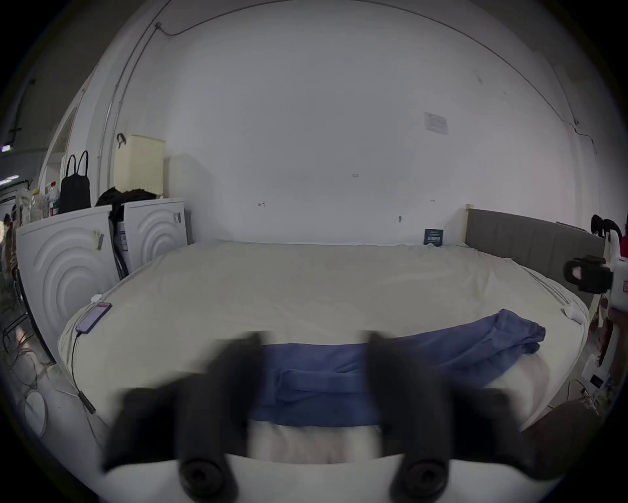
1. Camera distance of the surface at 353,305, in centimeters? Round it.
47 centimeters
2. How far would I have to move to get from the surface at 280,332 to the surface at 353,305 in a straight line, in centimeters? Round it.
21 centimeters
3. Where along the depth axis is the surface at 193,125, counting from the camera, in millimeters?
1089 millimeters
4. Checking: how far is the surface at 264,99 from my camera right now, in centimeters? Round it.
104 centimeters
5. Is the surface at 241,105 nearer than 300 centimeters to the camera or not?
yes
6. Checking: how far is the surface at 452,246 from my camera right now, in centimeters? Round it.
113 centimeters
